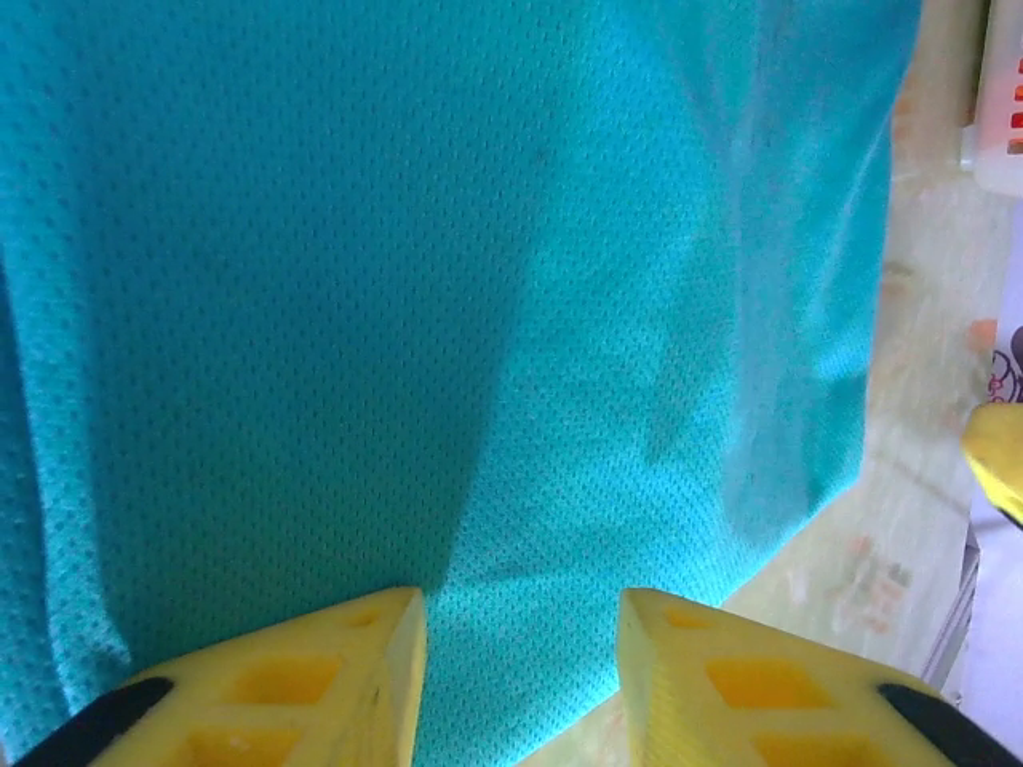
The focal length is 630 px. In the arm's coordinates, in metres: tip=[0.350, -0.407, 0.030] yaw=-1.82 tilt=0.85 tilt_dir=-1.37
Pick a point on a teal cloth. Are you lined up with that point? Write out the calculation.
Teal cloth: at (473, 302)
Where the gripper would land if lowered straight down: (505, 572)
Gap right in the picture: about -0.006 m
Gap up in the picture: about 0.042 m
Picture right, in the arm's axes = (cos(yaw), sin(yaw)) = (cos(-1.82), sin(-1.82)) = (-0.247, -0.969)
Picture up, in the arm's axes = (-sin(yaw), cos(yaw)) = (0.969, -0.247)
Move = gap right * picture right + gap up * picture up = -0.006 * (-0.247, -0.969) + 0.042 * (0.969, -0.247) = (0.042, -0.005) m
New position = tip + move = (0.350, -0.407) + (0.042, -0.005) = (0.392, -0.412) m
Distance to move = sqrt(0.042^2 + (-0.005)^2) = 0.042 m
Lined up (within 0.02 m)? 0.042 >= 0.02, so no
